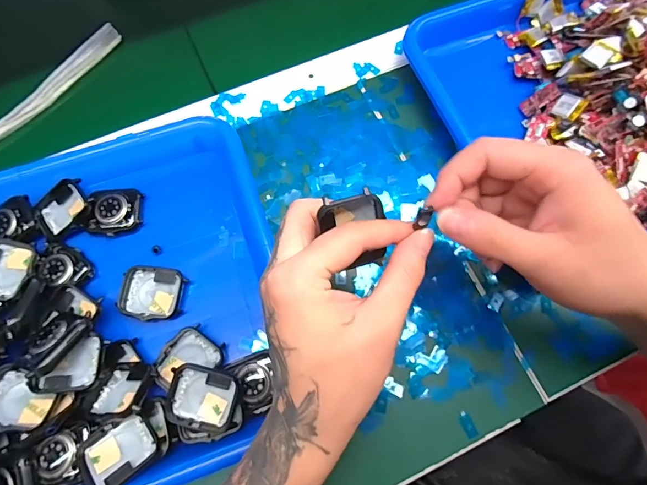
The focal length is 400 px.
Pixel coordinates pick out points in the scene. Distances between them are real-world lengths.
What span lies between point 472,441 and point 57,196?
1.186ft

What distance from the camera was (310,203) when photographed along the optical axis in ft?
0.75

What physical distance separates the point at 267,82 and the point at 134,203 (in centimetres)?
16.2

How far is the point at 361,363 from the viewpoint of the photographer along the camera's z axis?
0.634ft

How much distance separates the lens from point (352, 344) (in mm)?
193

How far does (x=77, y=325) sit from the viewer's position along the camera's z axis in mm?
266

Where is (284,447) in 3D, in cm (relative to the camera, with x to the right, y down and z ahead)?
(-1.9, 9.9, 19.8)

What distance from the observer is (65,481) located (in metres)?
0.25

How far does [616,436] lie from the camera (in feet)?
1.29

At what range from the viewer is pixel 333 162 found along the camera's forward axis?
13.48 inches

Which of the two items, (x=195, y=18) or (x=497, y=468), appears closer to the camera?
(x=497, y=468)

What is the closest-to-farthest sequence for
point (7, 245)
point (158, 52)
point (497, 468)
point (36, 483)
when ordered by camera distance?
point (36, 483), point (7, 245), point (497, 468), point (158, 52)

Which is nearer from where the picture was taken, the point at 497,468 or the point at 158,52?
the point at 497,468

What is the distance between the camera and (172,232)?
1.051ft

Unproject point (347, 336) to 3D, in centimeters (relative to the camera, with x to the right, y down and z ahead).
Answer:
(1.1, 4.4, 19.3)

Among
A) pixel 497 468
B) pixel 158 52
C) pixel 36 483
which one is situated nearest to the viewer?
pixel 36 483

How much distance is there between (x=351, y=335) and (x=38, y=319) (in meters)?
0.23

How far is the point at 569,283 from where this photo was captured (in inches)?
7.86

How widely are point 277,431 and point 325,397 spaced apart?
33 millimetres

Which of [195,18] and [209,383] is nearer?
[209,383]

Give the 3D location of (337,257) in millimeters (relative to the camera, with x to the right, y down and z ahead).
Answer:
(7, 7, 200)

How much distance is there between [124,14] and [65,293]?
2.986ft

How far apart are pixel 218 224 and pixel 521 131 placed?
26.7 cm
